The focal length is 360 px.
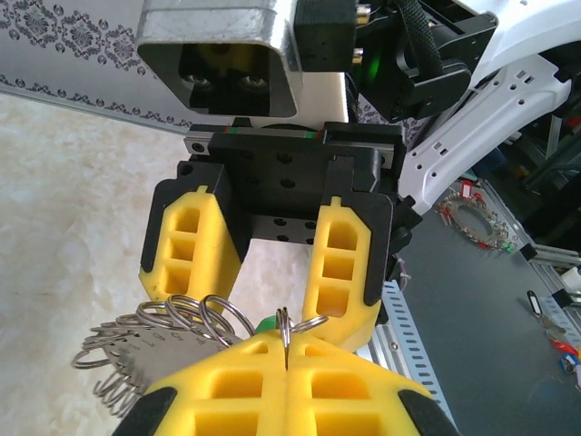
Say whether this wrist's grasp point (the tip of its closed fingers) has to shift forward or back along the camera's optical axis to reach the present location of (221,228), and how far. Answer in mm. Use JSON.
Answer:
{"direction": "forward", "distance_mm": 54}

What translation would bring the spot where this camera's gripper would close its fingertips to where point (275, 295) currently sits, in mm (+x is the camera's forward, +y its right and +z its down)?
(350, -12, 58)

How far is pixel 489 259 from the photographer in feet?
2.269

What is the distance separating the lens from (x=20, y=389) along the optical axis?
28.8 cm

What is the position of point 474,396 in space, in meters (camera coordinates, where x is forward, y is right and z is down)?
(0.456, 0.245, 0.227)

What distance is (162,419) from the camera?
0.184 ft

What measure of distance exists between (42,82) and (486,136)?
0.662 meters

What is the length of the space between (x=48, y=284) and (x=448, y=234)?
0.657m

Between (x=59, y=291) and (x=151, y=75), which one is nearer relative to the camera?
(x=59, y=291)

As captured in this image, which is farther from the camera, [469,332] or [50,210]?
[469,332]

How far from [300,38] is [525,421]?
570 millimetres

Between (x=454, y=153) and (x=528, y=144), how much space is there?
13.478ft

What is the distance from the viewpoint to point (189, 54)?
0.316 feet

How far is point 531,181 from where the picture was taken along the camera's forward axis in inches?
134.05

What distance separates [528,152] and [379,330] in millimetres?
4035

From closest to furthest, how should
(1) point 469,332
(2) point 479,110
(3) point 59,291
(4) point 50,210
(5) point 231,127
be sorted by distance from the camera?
(5) point 231,127 → (3) point 59,291 → (2) point 479,110 → (4) point 50,210 → (1) point 469,332

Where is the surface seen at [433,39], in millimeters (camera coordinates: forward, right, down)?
(196, 83, -101)

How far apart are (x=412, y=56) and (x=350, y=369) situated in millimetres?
191

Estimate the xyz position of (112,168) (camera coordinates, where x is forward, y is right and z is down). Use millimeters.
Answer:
(484, -235, -71)

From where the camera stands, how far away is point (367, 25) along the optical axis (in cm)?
17.7

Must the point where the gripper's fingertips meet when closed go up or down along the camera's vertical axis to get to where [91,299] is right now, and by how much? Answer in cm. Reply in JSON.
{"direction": "down", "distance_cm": 4.5}

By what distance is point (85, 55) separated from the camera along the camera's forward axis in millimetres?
563

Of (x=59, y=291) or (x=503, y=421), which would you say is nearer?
(x=59, y=291)

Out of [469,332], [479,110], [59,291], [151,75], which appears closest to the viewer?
[59,291]

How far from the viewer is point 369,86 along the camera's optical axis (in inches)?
9.13

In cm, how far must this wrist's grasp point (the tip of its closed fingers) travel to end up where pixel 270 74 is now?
7.5

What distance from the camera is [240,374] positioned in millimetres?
72
